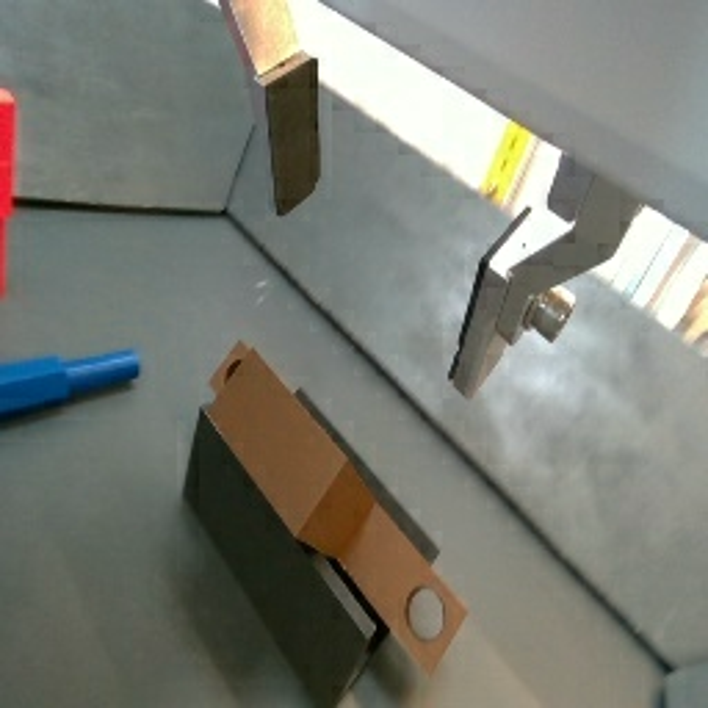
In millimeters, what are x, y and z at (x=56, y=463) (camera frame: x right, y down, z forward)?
(-153, 42, 227)

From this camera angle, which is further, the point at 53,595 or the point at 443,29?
the point at 53,595

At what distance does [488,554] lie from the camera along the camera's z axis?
322 mm

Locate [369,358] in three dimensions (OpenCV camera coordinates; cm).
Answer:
(2.4, 0.1, 44.7)

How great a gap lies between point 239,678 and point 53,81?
1.377ft

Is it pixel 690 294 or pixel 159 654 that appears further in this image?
pixel 690 294

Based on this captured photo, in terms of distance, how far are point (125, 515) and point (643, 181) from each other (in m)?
0.240

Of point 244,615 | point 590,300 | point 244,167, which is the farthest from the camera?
point 244,167

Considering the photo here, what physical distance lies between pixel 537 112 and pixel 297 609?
186mm

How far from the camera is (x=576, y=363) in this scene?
40.1 centimetres

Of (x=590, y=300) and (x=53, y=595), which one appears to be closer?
(x=53, y=595)

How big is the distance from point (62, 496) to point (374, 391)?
10.35 inches

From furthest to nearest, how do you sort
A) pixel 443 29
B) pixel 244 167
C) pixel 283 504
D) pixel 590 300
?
1. pixel 244 167
2. pixel 590 300
3. pixel 283 504
4. pixel 443 29

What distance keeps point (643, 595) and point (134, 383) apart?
15.52 inches

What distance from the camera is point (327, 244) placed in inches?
19.55

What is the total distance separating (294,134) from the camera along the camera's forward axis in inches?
5.73

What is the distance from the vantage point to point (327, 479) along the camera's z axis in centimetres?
16.8

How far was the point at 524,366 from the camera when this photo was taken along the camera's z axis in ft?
1.341

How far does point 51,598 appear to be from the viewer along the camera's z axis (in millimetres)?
184

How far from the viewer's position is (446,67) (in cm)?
6.9

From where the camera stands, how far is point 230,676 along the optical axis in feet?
0.633

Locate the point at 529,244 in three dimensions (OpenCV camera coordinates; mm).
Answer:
(42, -19, 98)

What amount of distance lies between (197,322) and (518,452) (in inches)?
11.52
